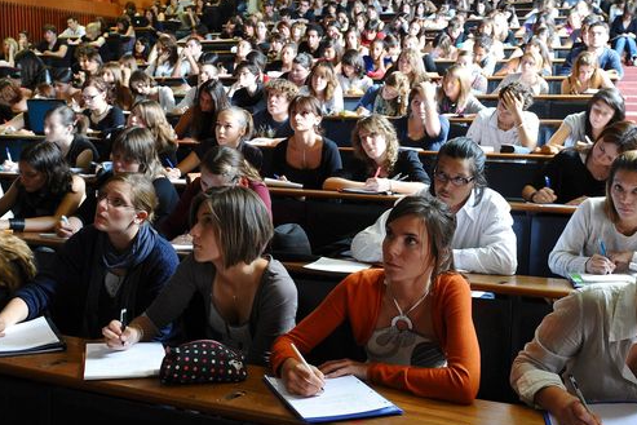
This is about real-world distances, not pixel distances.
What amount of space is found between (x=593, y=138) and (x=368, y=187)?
1.63 meters

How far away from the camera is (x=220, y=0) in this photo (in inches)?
664

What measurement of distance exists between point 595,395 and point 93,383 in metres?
1.12

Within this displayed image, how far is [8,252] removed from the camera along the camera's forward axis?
254 centimetres

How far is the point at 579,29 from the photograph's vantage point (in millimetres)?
9865

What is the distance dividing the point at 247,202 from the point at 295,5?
15493mm

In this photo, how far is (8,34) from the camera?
45.5 ft

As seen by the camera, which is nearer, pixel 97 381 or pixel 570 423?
pixel 570 423

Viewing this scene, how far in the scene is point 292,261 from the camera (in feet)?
9.16

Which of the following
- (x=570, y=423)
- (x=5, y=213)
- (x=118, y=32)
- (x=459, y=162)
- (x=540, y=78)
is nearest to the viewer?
(x=570, y=423)

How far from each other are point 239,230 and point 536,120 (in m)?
3.27

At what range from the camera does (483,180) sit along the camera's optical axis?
2883 millimetres

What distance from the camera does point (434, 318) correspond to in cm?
191

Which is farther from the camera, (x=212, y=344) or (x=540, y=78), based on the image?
(x=540, y=78)

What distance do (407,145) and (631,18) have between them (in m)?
7.21

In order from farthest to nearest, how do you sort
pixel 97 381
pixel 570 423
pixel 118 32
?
pixel 118 32 > pixel 97 381 > pixel 570 423

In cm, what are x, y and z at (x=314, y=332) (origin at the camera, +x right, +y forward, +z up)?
(-1, 191, -30)

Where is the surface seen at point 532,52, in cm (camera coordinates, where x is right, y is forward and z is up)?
(187, 661, 140)

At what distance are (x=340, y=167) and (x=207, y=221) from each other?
2.29m

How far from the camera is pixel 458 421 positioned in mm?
1509

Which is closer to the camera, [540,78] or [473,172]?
[473,172]

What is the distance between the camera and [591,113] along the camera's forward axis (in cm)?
432

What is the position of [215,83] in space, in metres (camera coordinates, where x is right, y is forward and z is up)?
(-0.74, 5.43, 0.92)
